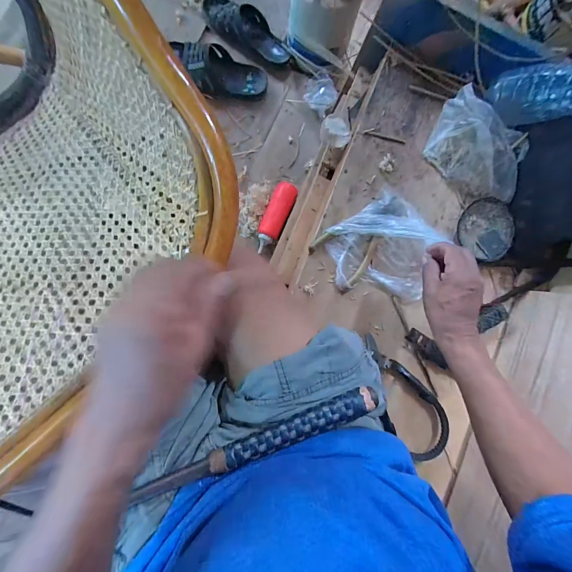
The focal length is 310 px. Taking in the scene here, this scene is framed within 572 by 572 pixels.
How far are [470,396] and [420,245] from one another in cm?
23.9

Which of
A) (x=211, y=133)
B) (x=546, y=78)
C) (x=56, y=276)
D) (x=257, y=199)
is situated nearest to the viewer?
(x=211, y=133)

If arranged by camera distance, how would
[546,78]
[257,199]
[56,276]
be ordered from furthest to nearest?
[257,199]
[546,78]
[56,276]

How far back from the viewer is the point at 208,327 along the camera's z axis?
21.9 cm

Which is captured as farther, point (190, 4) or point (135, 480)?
point (190, 4)

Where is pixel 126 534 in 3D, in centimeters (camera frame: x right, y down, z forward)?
(-15.4, 24.1, 29.6)

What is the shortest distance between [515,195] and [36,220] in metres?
0.69

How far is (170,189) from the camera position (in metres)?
0.32

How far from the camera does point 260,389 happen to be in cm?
34.0

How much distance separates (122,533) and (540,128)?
758 mm

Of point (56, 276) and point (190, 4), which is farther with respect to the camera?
point (190, 4)

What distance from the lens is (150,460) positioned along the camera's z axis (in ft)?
1.01

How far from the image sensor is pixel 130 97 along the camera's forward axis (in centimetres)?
31.6

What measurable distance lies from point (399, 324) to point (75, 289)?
1.474ft

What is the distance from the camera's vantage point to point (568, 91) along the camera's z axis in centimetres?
43.2

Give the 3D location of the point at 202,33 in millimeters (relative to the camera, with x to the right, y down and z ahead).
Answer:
(-209, -631, 762)

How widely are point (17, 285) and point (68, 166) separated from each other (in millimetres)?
150

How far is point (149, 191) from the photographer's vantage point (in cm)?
32.9

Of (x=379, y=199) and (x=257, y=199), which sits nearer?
(x=379, y=199)

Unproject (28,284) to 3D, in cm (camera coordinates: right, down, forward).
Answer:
(-28.3, -0.2, 33.6)

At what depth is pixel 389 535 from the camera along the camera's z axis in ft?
0.80

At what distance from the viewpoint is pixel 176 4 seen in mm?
761
